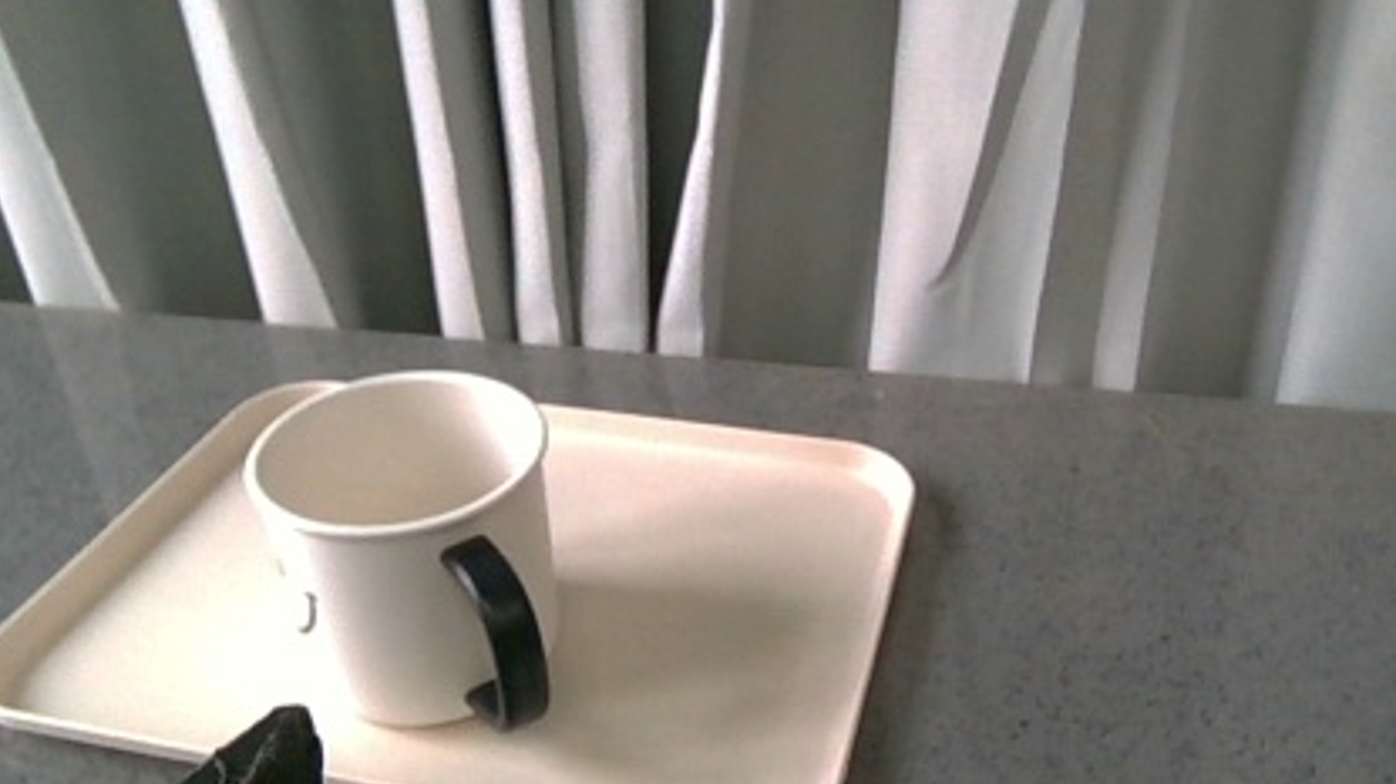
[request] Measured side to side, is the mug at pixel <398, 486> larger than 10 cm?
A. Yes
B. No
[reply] B.
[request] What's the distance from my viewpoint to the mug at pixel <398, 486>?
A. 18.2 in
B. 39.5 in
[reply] A.
